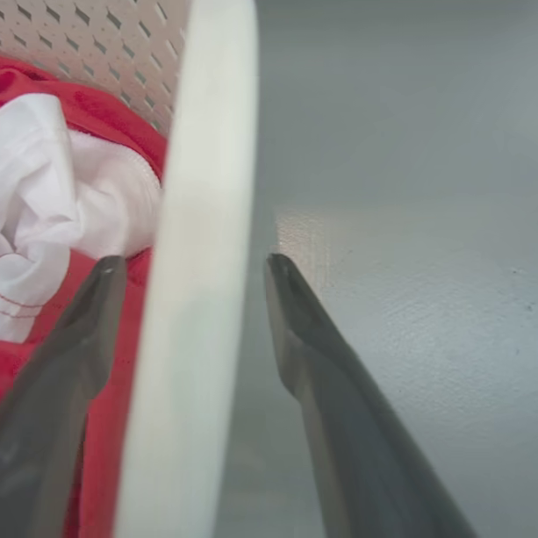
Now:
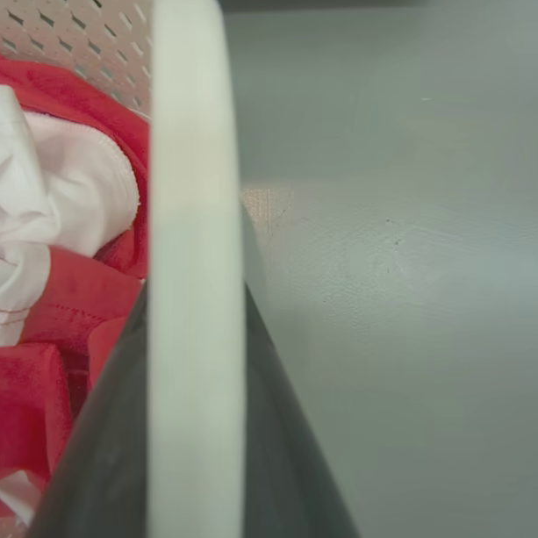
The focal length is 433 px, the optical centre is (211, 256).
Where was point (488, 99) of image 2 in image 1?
[493, 160]
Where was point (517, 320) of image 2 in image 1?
out of view
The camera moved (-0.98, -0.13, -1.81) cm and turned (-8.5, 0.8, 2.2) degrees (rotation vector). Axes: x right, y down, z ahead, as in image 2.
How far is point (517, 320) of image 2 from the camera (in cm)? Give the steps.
Same point in image 1: out of view, so can't triangulate
Estimated depth ~ 20.4 cm
